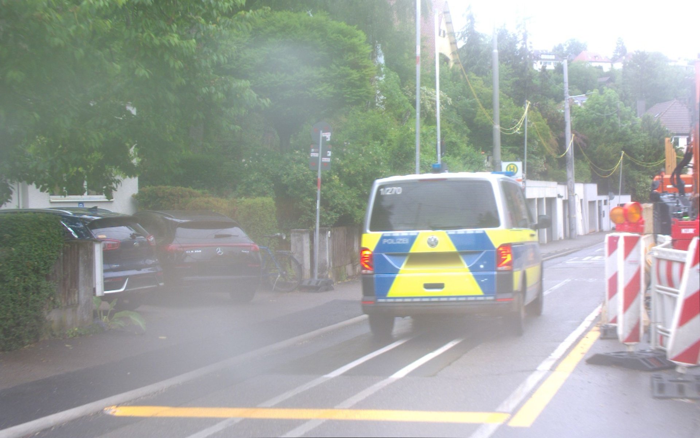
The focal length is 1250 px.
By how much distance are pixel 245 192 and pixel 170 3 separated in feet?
38.7

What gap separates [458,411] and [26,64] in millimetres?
4876

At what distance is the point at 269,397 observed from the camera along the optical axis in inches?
409

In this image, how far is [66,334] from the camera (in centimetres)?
1418

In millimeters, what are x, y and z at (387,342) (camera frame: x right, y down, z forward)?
(436, 1418, 13888)

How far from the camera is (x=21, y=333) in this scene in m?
13.3

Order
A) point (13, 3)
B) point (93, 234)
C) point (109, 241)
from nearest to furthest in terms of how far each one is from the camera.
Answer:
point (13, 3)
point (109, 241)
point (93, 234)

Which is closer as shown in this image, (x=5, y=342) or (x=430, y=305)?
(x=5, y=342)

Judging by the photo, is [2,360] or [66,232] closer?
[2,360]

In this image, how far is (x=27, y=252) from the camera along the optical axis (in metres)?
13.3

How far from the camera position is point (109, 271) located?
597 inches

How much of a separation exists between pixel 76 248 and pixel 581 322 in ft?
22.1

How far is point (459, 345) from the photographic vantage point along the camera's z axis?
14.0 meters

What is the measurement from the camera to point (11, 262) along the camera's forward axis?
13099 millimetres

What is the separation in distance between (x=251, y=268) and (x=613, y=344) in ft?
22.8

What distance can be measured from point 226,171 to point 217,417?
18.9 m

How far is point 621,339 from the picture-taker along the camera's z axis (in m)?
14.2

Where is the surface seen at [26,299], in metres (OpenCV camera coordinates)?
(-3.41, 0.90, 13.25)

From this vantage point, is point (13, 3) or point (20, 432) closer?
point (20, 432)

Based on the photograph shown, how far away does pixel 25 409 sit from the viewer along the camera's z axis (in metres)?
9.74

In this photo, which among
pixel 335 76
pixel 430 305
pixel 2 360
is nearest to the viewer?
pixel 2 360

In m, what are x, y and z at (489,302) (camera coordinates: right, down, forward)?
(1.56, 0.96, 13.75)

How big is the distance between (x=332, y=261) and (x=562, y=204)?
4340 centimetres
